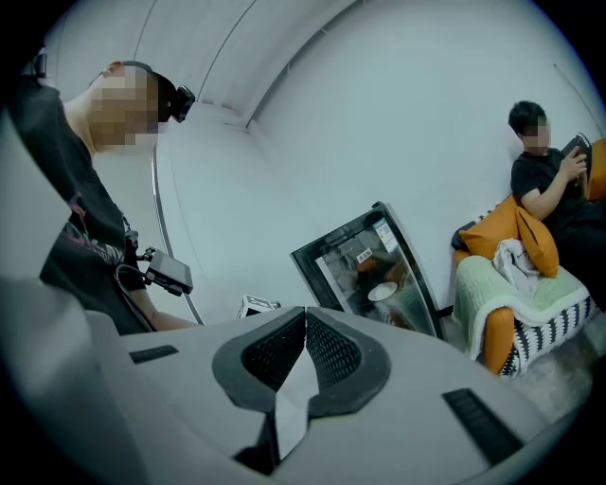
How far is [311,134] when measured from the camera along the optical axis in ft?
3.66

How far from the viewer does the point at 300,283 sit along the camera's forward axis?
960 millimetres

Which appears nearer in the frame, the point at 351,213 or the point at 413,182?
the point at 413,182

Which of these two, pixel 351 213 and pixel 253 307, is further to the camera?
pixel 351 213

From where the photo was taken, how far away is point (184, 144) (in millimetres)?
843

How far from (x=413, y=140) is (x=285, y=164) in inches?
43.55

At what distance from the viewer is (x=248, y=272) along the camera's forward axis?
77.0 cm

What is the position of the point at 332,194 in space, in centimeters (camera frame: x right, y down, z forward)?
(24.3, -35.7, 111.9)

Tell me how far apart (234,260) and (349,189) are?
93.7 centimetres

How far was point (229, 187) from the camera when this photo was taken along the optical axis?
3.171 feet

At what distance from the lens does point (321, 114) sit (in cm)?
100.3

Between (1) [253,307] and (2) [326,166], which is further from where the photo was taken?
(2) [326,166]

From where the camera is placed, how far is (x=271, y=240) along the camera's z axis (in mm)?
985

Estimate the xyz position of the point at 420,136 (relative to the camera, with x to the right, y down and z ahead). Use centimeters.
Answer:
(75.7, -65.3, 64.0)

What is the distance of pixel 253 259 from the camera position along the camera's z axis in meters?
0.83

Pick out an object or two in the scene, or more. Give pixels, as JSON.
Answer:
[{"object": "door glass", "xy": [369, 266]}]

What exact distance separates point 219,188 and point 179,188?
271 millimetres

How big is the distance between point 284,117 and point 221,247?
1.44 meters
